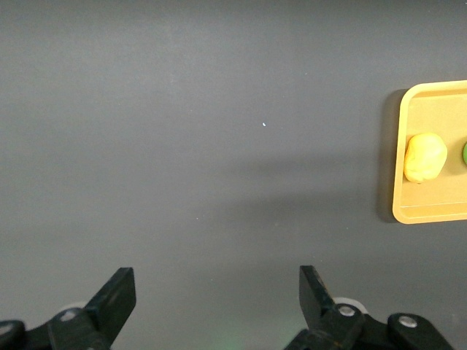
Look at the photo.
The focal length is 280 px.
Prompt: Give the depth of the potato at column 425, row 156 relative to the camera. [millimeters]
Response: 496 millimeters.

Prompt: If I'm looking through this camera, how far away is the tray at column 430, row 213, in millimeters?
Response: 553 millimeters.

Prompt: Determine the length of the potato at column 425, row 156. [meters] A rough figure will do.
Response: 0.09 meters.

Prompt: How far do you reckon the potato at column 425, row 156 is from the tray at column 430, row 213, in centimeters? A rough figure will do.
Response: 13 centimeters.

